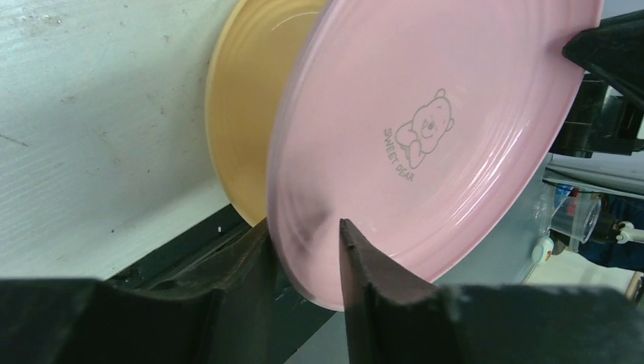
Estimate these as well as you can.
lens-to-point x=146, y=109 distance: 17.9 cm
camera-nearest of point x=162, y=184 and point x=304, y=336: Point x=162, y=184
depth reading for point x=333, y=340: 34.1 cm
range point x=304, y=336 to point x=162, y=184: 19.9 cm
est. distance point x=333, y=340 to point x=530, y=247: 61.8 cm
